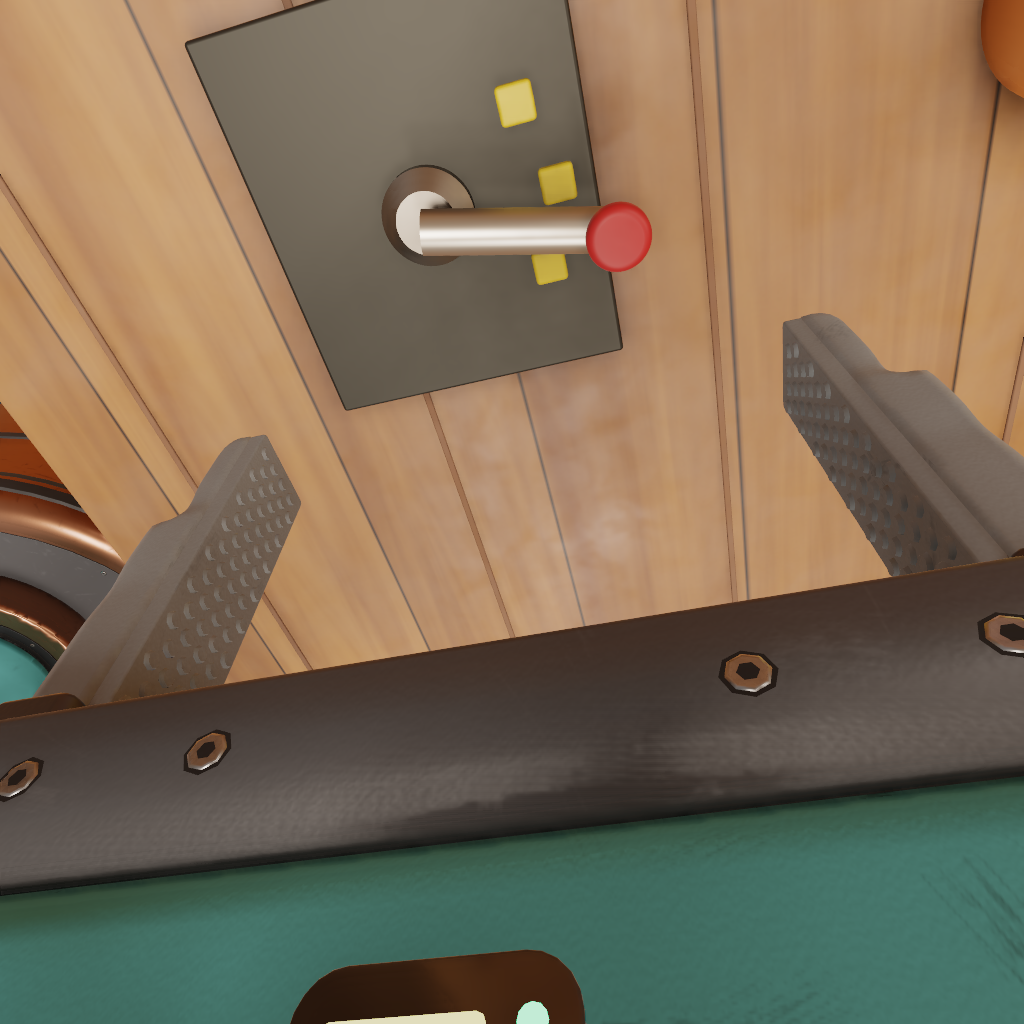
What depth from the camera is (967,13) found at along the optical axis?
0.954ft

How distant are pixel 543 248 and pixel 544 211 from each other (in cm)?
1.5

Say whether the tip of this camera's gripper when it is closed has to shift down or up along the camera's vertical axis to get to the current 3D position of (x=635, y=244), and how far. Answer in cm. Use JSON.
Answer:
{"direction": "up", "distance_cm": 9.3}

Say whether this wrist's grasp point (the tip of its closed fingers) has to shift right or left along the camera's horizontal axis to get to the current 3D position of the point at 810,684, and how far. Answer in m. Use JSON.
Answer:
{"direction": "right", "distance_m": 0.022}

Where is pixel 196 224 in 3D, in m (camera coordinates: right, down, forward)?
(-0.157, -0.143, 0.344)

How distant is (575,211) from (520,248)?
0.091 feet

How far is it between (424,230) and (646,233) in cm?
9.4

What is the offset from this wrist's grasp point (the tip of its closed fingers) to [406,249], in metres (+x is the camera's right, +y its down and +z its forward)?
(-0.052, -0.104, 0.176)

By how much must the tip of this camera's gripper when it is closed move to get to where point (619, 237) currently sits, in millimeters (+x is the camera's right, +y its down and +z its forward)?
(43, -95, 138)

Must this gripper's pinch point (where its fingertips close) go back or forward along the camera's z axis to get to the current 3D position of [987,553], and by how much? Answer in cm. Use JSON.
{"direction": "back", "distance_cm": 7.2}

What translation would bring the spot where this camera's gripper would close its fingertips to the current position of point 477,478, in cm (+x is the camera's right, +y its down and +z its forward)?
(-2.3, -0.1, 28.4)

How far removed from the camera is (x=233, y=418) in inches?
16.16

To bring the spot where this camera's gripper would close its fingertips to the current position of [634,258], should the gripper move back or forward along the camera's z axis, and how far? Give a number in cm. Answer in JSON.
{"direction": "forward", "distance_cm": 14.3}

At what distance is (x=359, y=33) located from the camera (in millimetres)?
287

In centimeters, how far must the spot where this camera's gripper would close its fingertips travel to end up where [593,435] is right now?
26.9

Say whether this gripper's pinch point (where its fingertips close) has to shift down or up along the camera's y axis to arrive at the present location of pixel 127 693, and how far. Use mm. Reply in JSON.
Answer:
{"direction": "down", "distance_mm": 46}

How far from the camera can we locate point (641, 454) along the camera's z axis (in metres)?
0.423

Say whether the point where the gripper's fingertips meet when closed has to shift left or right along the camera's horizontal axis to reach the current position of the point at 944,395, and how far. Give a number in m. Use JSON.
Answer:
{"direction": "right", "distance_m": 0.063}

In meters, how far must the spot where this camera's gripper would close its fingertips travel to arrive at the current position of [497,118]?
0.217

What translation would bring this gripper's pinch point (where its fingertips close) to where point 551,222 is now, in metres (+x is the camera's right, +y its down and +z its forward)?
(0.015, -0.103, 0.144)
